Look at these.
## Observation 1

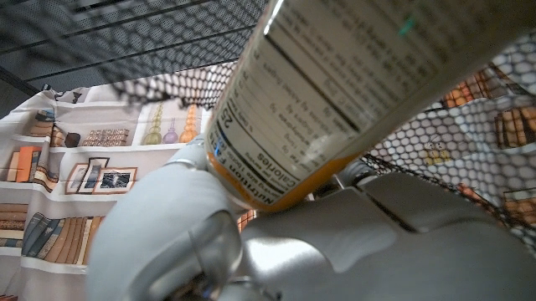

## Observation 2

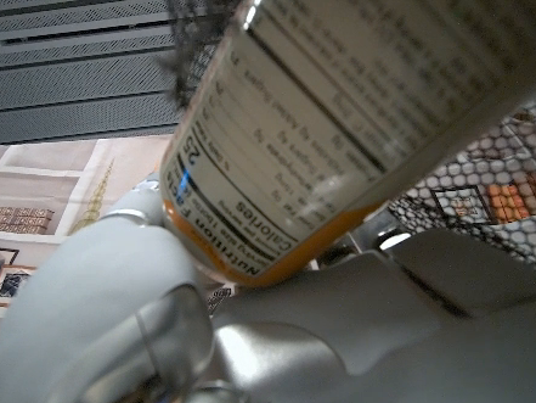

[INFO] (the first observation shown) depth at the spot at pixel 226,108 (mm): 68
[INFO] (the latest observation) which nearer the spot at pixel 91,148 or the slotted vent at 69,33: spot at pixel 91,148
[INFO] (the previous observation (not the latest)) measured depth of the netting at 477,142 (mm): 464
